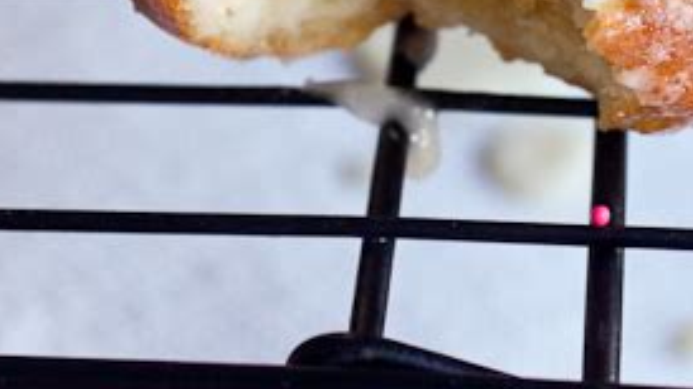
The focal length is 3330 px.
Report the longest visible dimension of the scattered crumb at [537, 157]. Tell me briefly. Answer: Probably 0.012 m.
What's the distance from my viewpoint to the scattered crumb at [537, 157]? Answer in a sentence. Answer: The camera is 0.367 m from the scattered crumb at [537, 157].
